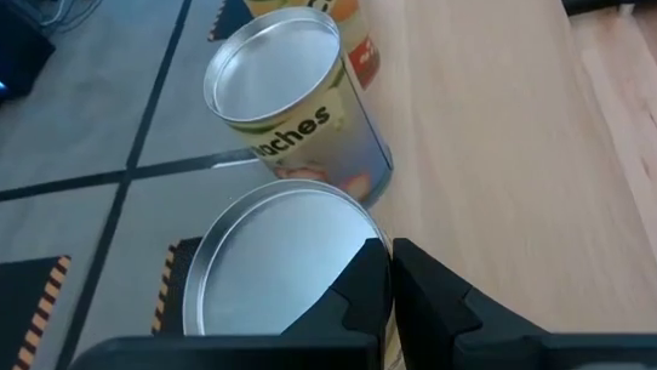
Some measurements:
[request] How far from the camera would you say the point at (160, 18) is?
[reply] 2.44 m
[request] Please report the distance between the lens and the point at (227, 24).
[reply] 2.15 m
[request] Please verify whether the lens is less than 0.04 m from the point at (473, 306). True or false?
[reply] False
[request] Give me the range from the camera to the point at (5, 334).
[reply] 1.64 m
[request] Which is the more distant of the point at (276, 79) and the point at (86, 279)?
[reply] The point at (86, 279)
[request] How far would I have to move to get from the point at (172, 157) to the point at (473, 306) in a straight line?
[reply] 1.88 m
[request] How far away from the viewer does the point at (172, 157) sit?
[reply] 1.80 m
